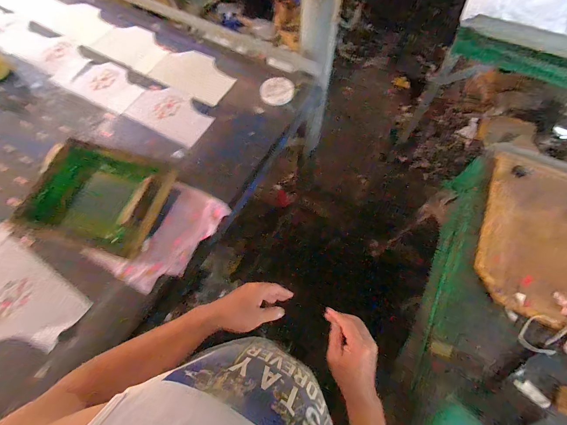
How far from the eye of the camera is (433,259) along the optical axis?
695 mm

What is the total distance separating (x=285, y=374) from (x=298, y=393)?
30 millimetres

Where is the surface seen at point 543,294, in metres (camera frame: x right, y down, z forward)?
(0.558, 0.177, 0.567)

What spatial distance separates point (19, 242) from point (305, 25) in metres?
0.984

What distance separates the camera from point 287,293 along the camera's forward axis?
0.538 meters

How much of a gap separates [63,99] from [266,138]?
0.692 metres

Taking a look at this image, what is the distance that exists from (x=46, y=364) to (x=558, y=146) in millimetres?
2987

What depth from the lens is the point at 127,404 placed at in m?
0.238

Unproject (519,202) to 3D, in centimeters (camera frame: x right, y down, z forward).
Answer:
(58.2, -2.6, 65.0)

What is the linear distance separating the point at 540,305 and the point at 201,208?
0.778 meters

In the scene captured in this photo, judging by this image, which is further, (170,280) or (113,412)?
(170,280)

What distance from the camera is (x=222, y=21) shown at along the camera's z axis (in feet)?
7.258

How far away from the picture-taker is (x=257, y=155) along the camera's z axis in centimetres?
73.5

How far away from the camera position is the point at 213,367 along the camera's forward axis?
1.101ft

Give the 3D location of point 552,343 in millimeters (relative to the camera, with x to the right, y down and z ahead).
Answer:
(550, 268, 540)

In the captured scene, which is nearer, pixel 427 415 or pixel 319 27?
pixel 427 415

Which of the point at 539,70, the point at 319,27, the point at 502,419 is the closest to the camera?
the point at 502,419

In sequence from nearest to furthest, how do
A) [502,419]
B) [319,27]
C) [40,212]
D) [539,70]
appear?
1. [502,419]
2. [40,212]
3. [319,27]
4. [539,70]

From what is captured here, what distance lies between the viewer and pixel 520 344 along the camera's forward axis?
53.3 cm

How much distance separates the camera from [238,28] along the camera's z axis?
2167mm

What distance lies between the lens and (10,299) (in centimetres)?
58.1

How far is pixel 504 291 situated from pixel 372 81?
7.933 feet
